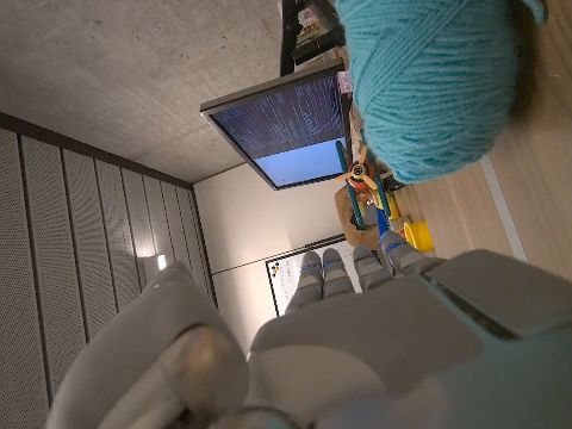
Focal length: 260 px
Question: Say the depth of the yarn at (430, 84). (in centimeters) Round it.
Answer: Estimated at 18 centimeters.

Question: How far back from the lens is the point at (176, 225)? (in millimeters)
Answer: Somewhere near 2236 millimeters.

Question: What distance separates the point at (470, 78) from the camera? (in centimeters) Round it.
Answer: About 17 centimeters from the camera.

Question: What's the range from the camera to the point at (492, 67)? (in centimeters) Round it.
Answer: 17 centimeters or so.

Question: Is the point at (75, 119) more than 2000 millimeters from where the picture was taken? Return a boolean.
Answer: false

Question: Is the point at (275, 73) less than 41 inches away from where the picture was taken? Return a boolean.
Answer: false

